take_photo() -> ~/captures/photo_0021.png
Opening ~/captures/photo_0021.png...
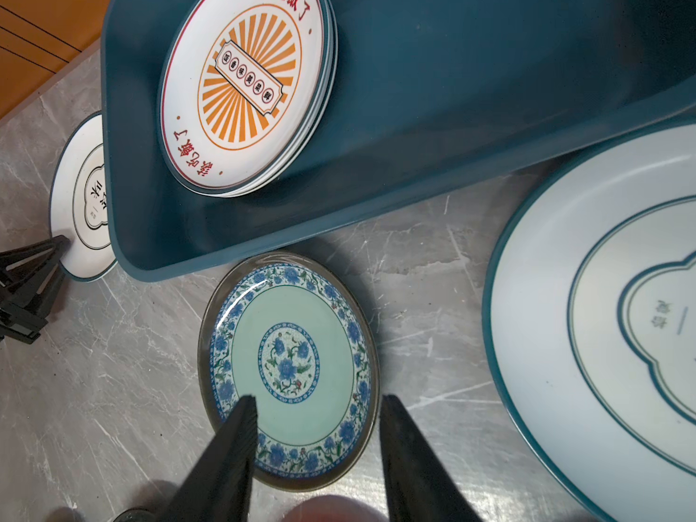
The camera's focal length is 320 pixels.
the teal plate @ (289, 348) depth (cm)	23.9
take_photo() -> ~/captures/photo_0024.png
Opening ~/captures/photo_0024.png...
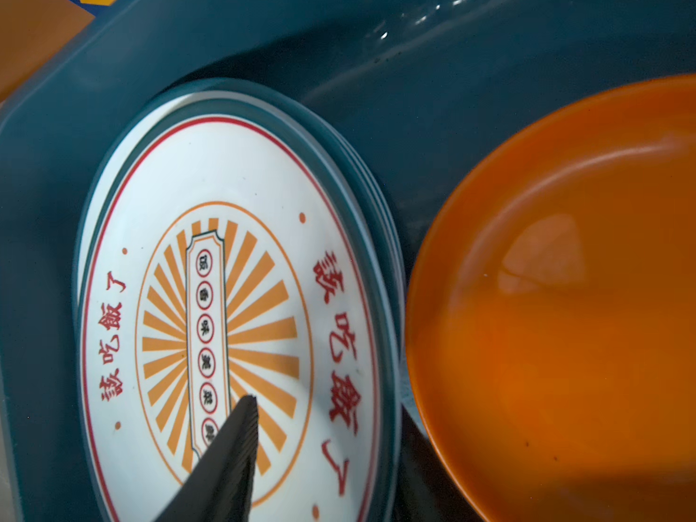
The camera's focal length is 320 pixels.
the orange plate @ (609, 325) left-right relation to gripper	right
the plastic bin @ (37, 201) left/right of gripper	left
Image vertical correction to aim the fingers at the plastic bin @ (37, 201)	up
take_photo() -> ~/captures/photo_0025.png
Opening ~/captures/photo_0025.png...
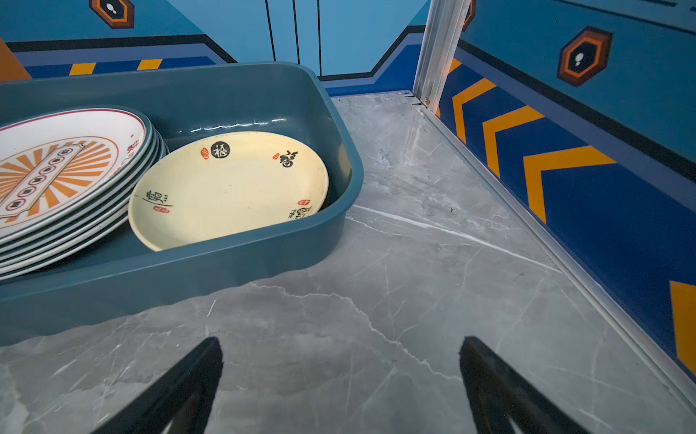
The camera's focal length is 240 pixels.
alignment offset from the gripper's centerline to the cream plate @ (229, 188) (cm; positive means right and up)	(-9.9, 0.3)
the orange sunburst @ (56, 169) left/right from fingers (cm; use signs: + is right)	-24.0
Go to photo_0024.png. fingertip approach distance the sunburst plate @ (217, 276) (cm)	5.1
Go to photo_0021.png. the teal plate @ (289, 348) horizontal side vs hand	left
